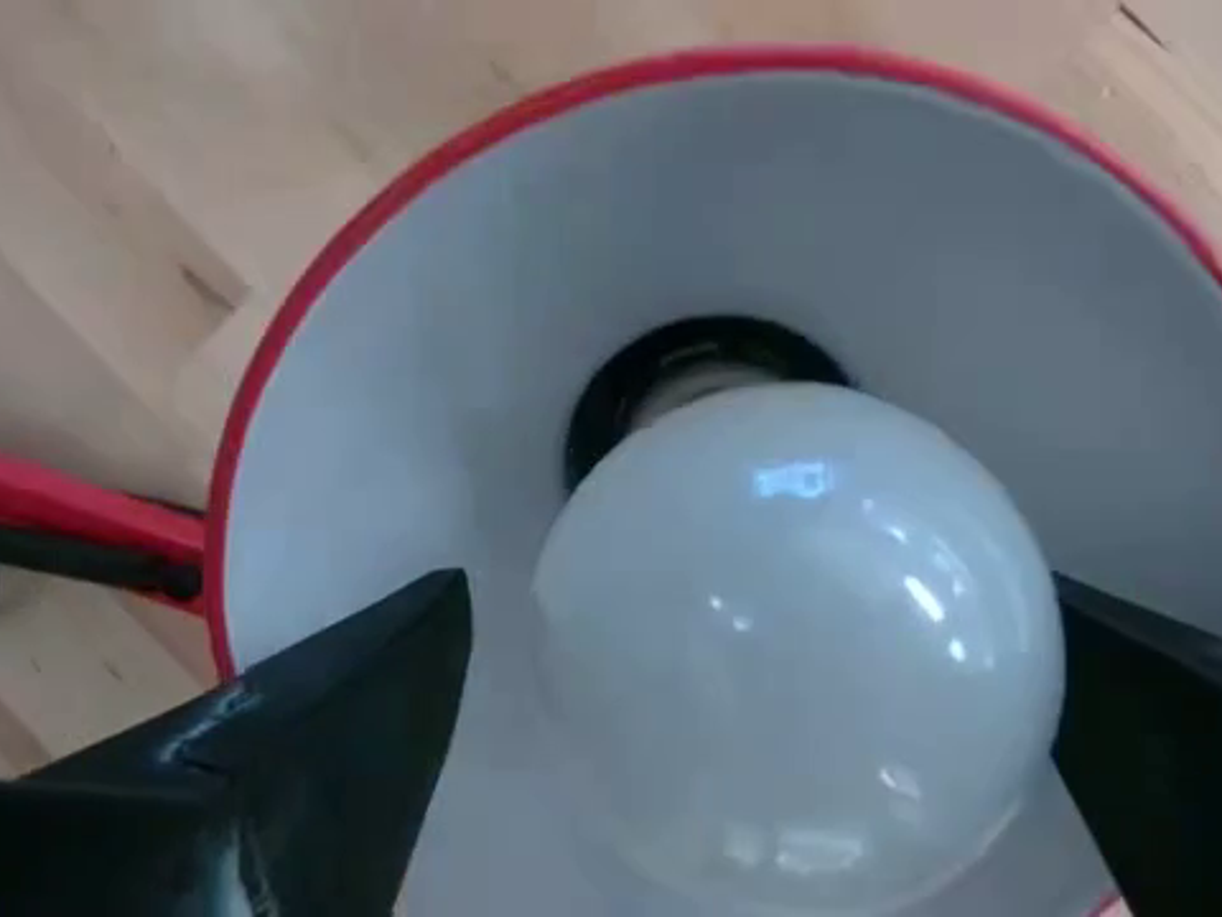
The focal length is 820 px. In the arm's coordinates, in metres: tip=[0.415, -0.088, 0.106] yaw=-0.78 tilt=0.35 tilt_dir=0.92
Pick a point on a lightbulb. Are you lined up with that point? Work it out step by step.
Lightbulb: pixel (793, 648)
Spot straight below the gripper: (744, 600)
Gap right in the picture ~ 0.004 m
Gap up in the picture ~ 0.000 m
Picture right, in the arm's axes = (cos(yaw), sin(yaw)) = (cos(-0.78), sin(-0.78)) = (0.711, -0.703)
Picture up, in the arm's axes = (-sin(yaw), cos(yaw)) = (0.703, 0.711)
Move = gap right * picture right + gap up * picture up = 0.004 * (0.711, -0.703) + 0.000 * (0.703, 0.711) = (0.003, -0.003) m
Goal = tip + move = (0.415, -0.088) + (0.003, -0.003) = (0.418, -0.091) m
Distance to move = sqrt(0.003**2 + (-0.003)**2) = 0.004 m
Lined up (within 0.02 m)? 0.004 < 0.02, so yes
